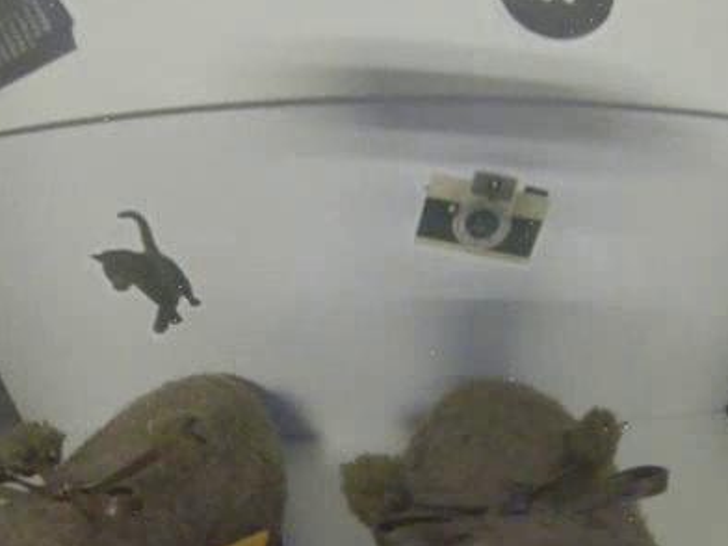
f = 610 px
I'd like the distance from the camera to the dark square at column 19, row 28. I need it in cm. 16.5 centimetres.
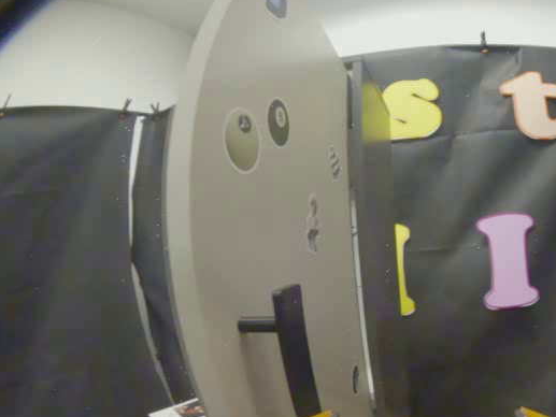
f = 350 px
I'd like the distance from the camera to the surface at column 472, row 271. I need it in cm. 85.9 centimetres.
